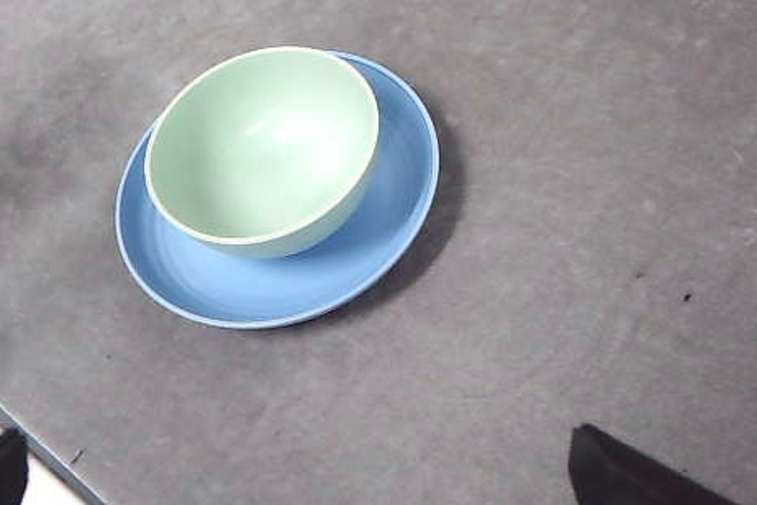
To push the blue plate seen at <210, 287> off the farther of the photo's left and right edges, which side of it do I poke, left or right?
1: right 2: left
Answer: 2
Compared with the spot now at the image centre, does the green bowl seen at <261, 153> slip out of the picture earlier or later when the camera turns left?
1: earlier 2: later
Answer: 2
